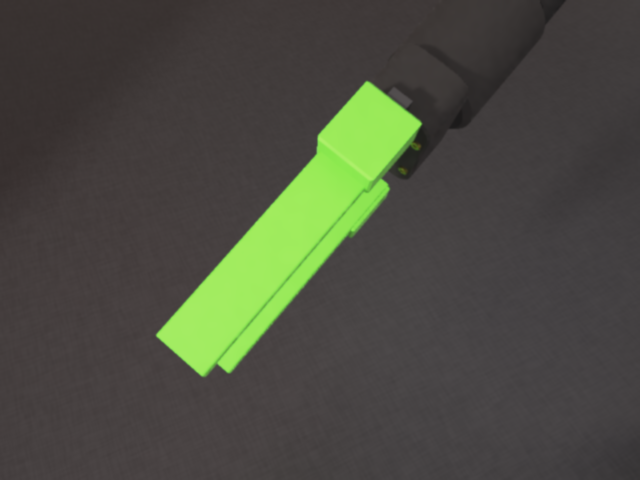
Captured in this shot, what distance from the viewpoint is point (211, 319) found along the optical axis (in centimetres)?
21.6

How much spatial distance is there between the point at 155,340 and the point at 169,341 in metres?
0.384

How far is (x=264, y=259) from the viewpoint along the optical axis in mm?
221

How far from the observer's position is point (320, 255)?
0.296m

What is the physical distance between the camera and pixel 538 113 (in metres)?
0.837

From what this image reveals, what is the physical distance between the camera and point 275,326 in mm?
594

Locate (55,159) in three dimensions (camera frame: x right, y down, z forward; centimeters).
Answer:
(-33.0, -10.0, 73.2)

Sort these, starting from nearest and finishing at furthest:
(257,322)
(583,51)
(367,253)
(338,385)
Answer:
(257,322) < (338,385) < (367,253) < (583,51)

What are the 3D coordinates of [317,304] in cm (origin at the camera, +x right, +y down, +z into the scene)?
(-0.3, 6.7, 61.3)

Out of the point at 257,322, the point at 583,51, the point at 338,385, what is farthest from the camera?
the point at 583,51

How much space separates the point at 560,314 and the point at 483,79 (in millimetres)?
427

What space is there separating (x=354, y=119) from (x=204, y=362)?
10.6cm

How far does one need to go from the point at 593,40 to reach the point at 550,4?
0.801 metres

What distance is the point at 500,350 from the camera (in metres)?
0.589

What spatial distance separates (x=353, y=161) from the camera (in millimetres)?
218

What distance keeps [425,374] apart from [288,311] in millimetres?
151

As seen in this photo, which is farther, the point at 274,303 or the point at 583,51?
the point at 583,51

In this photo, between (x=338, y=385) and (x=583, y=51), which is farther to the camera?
(x=583, y=51)

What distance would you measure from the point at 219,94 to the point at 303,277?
1.960 ft

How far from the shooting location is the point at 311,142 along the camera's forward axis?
775 millimetres

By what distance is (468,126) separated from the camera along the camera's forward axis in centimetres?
81.1

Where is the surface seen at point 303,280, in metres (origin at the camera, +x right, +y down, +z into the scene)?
(-0.008, 0.020, 0.293)

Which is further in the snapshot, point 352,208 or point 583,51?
point 583,51
